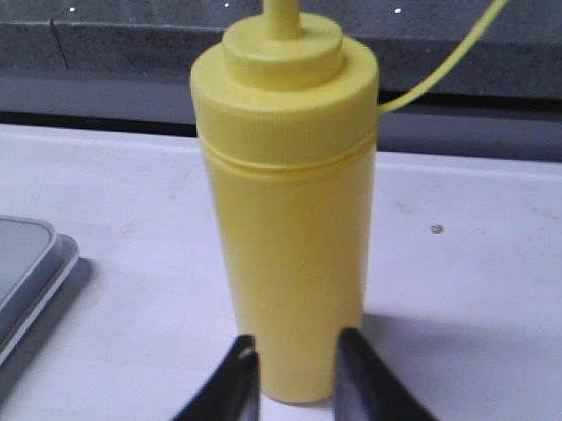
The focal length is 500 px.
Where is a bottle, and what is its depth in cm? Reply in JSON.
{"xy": [284, 91], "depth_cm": 14.6}
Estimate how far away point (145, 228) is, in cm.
36.1
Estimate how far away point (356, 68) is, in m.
0.156
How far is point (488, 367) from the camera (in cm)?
27.3
